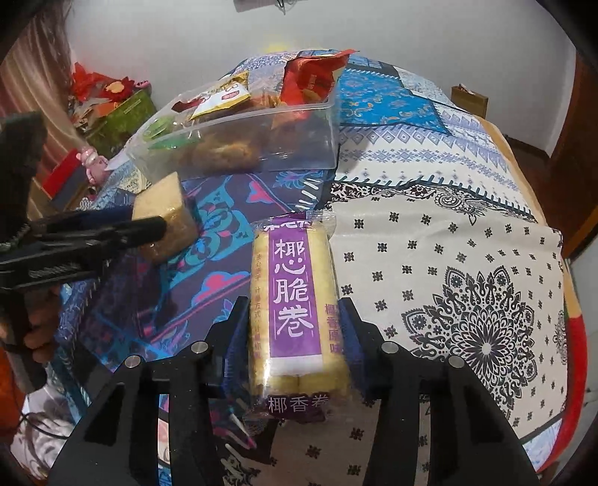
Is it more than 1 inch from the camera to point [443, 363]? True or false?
True.

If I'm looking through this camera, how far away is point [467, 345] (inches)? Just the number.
4

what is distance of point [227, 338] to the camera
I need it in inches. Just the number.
3

